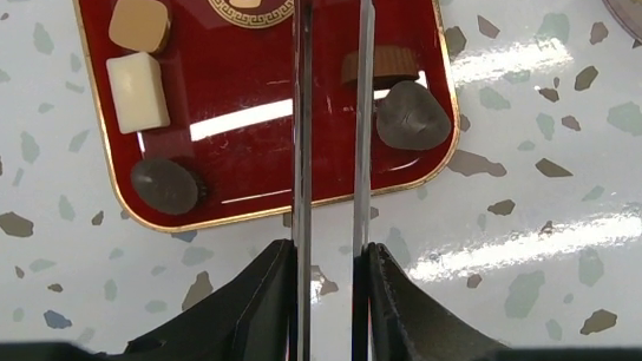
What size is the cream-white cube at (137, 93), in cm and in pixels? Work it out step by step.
Physical size ≈ 3.6 cm
Opposite edges: (130, 54), (145, 129)
Size in pixels = sqrt((145 - 130)^2 + (129 - 54)^2) = 76 px
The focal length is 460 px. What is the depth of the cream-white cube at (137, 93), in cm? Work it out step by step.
Depth = focal length * physical size / size in pixels = 460 * 3.6 / 76 = 21.8 cm
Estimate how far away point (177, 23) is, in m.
0.232
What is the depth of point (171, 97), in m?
0.234
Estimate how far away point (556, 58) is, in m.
0.225
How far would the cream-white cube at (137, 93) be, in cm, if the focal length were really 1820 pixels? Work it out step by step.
Depth = focal length * physical size / size in pixels = 1820 * 3.6 / 76 = 86.2 cm
